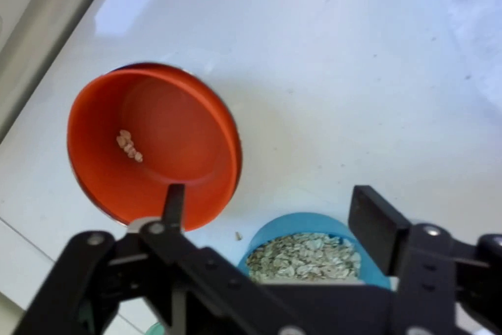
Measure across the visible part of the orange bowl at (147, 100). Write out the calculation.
Real size ≈ 12.4 cm
Edge pixels: (67, 136), (241, 153)
Apparent size = √((241 - 67)² + (153 - 136)²) = 175 px
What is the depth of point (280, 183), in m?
0.295
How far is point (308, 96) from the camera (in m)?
0.267
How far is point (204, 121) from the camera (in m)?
0.279
